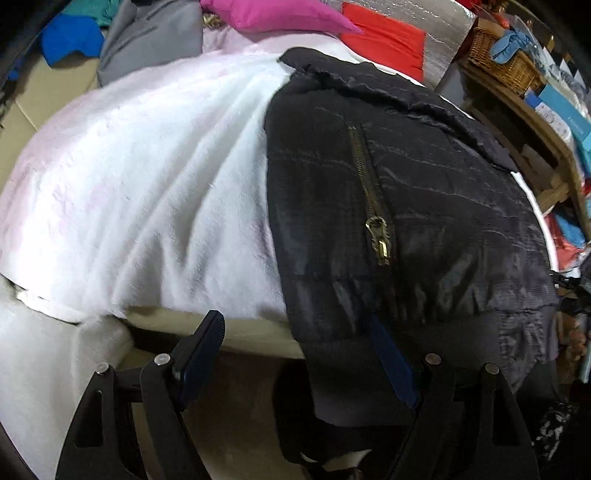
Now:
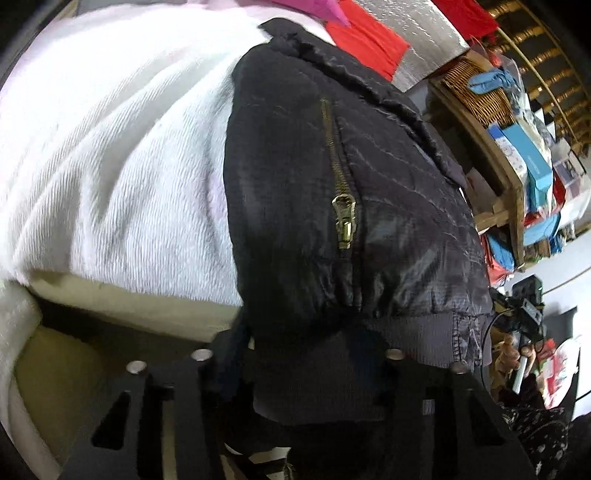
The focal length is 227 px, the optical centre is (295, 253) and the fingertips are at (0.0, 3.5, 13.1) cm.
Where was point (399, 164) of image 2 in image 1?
[434, 170]
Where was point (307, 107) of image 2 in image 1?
[333, 144]
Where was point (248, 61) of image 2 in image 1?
[272, 115]
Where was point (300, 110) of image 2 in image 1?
[326, 149]
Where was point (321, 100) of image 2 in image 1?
[348, 129]
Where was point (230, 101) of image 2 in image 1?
[265, 157]
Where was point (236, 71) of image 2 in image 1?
[265, 124]
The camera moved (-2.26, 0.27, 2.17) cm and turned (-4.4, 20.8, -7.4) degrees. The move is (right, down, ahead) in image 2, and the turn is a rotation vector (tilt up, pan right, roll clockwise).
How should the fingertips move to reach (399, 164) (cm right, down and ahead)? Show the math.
Match in image 1: (434, 170)
Lens distortion: too large to triangulate
Depth by eye ≈ 17.5 cm
Right of the camera ≈ 9.2 cm
Down from the camera ≈ -8.0 cm
Offset = (right, down, depth) − fingertips = (9.2, -8.0, 17.5) − (0.0, 3.5, 13.1) = (9.2, -11.5, 4.4) cm
Between the fingers? no
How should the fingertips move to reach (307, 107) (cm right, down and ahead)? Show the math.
Match in image 1: (333, 144)
Lens distortion: too large to triangulate
Depth by eye ≈ 12.4 cm
Right of the camera ≈ 0.8 cm
Down from the camera ≈ -9.4 cm
Offset = (right, down, depth) − fingertips = (0.8, -9.4, 12.4) − (0.0, 3.5, 13.1) = (0.8, -12.9, -0.7) cm
Between the fingers? no
